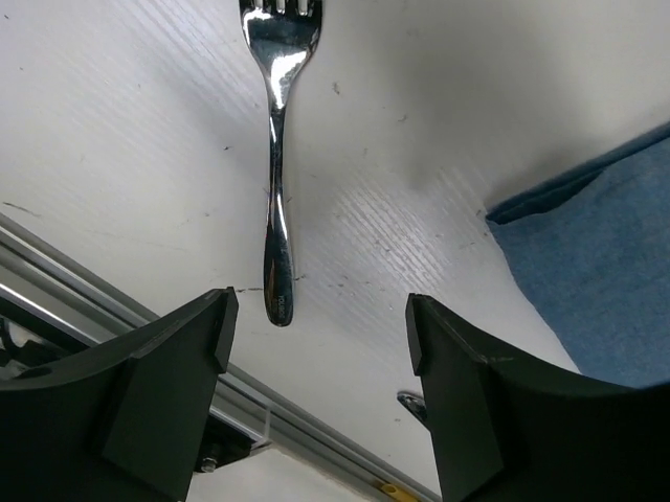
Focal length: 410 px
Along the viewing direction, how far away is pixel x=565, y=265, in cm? roughly 17.6 cm
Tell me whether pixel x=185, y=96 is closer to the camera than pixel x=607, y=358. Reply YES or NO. YES
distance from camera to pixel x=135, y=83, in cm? roughly 14.9 cm
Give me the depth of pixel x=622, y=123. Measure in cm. roughly 14.1 cm
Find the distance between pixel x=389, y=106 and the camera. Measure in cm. roughly 14.5 cm
